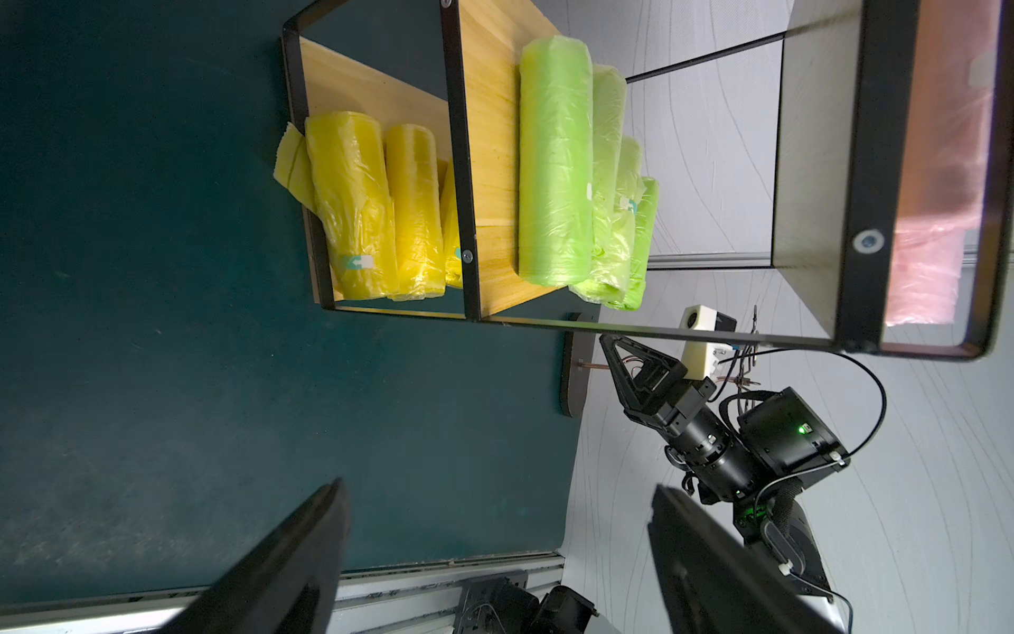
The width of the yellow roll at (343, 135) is 54 mm.
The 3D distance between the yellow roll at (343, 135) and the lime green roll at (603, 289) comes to 225 mm.
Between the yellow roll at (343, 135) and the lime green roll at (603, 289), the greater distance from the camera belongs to the lime green roll.
